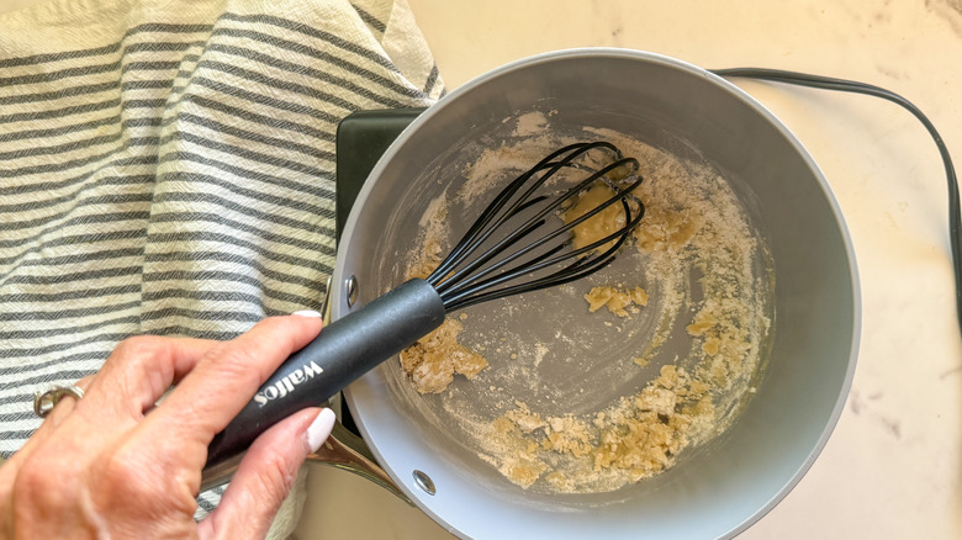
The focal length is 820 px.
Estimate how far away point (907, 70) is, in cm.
33.5
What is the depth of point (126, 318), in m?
0.33
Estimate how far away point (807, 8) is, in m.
0.33
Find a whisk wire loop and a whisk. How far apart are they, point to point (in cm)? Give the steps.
Whisk wire loop: pixel (526, 259), depth ≈ 33.6 cm
Whisk: pixel (453, 285), depth ≈ 30.7 cm
Gap across the image ≈ 3.1 cm
Depth gap = 33.6 − 30.7 = 2.9 cm
Total distance = √(gap across the image² + depth gap²) = √(3.1² + 2.9²) = 4.2 cm
